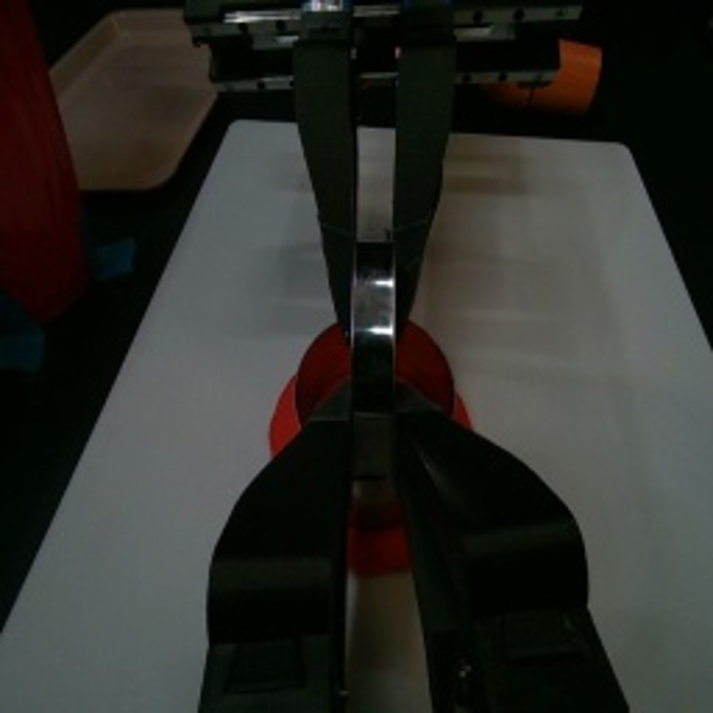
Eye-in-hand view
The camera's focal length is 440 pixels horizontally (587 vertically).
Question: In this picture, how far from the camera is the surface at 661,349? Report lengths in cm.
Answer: approximately 19.0cm

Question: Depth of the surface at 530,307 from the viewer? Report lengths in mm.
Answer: approximately 202mm

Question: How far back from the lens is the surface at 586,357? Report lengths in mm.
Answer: approximately 189mm

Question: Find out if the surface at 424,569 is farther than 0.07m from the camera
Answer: yes

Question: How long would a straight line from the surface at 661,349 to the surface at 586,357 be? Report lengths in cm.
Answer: approximately 3.4cm

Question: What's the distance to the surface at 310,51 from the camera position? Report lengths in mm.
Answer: approximately 158mm

